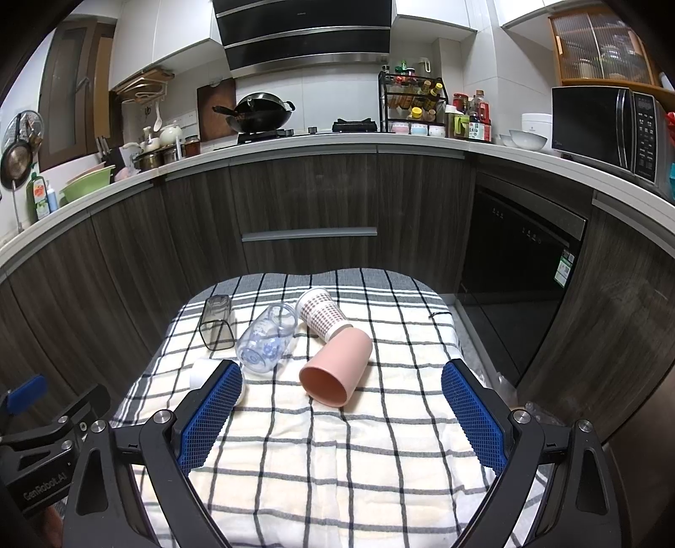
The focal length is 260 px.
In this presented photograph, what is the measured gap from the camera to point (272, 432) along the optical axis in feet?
0.971

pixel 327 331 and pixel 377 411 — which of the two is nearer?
pixel 377 411

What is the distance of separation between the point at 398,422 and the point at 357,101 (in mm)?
1536

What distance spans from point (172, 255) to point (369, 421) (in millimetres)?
1209

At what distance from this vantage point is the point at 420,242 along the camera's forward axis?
1.075 m

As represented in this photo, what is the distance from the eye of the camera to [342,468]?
25.3 centimetres

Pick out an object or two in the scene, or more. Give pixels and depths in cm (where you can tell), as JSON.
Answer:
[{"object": "small table", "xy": [320, 463], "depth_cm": 25.8}, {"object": "white cup", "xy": [202, 372]}, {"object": "pink cup", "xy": [336, 366], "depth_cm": 31.0}]

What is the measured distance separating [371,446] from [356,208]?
0.897 m

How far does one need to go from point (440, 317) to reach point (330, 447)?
1.060 ft

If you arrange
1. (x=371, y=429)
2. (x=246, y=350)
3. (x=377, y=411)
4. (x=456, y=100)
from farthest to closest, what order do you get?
(x=456, y=100) → (x=246, y=350) → (x=377, y=411) → (x=371, y=429)

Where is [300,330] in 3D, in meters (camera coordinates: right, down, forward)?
(-0.075, 0.076, 0.471)

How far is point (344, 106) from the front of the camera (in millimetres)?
1222

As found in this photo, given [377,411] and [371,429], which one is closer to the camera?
[371,429]

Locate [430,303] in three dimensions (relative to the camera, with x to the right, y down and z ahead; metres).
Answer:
(0.184, 0.030, 0.520)

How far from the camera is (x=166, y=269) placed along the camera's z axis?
1033mm

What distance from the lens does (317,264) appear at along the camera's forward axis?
1.144m

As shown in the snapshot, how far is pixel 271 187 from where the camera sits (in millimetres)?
963

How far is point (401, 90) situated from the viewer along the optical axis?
40.20 inches
